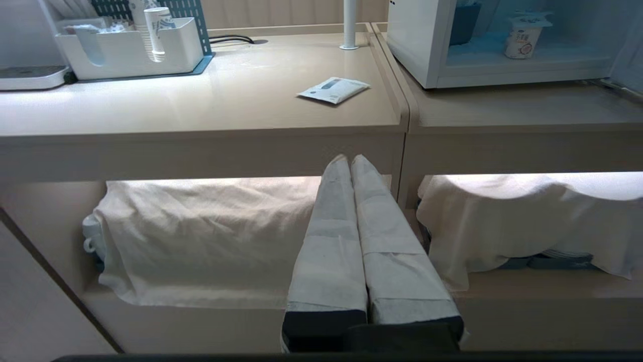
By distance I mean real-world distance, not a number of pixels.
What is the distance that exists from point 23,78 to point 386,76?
0.814 metres

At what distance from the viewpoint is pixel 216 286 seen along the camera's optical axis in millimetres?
885

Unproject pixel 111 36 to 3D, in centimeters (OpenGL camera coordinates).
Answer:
(-46.9, 33.7, -73.5)

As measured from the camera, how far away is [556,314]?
863 millimetres

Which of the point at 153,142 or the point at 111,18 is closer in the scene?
the point at 153,142

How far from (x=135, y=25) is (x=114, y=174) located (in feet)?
1.362

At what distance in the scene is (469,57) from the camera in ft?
2.071

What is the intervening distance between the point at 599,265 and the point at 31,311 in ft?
4.980

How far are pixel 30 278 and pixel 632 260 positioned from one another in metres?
1.511

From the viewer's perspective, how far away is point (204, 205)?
878 millimetres

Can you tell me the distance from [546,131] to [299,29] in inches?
32.63

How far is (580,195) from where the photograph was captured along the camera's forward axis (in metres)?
0.754

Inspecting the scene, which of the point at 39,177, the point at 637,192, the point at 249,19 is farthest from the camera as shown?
the point at 249,19

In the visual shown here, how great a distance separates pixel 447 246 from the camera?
85.7 centimetres

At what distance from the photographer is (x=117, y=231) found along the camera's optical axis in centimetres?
86.8

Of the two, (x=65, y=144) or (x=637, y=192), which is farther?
(x=637, y=192)

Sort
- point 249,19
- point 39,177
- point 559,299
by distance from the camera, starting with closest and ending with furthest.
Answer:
1. point 39,177
2. point 559,299
3. point 249,19

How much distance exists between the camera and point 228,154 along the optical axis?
1.874 ft

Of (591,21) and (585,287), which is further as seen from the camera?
(585,287)

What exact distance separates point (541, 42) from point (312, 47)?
56.9 cm

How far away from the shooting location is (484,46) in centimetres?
67.7

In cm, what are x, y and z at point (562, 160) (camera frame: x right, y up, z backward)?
(42.3, 4.4, -56.2)

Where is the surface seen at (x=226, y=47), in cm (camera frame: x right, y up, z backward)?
(-28.4, 42.4, -100.1)
